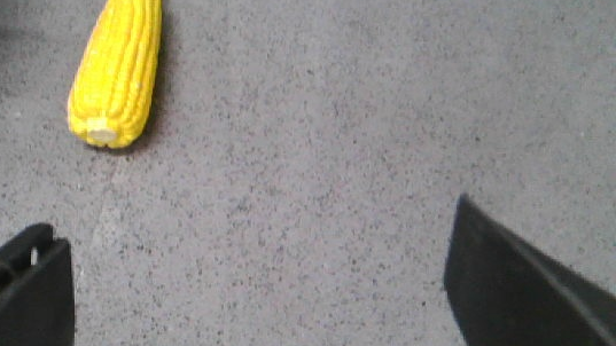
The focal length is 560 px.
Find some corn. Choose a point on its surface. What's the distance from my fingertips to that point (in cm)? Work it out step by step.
Where the fingertips would meet: at (259, 259), depth ~ 11.7 cm
Corn: at (109, 100), depth ~ 34.8 cm
Ahead = object depth - fingertip depth = 34.8 - 11.7 = 23.1 cm
Right of the fingertips ~ -8.7 cm
Down from the fingertips ~ -3.5 cm
Total distance = sqrt(ahead**2 + right**2 + down**2) = sqrt(23.1**2 + (-8.7)**2 + (-3.5)**2) = 24.9 cm
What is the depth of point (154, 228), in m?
0.334
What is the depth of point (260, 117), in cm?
39.8
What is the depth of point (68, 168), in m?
0.363
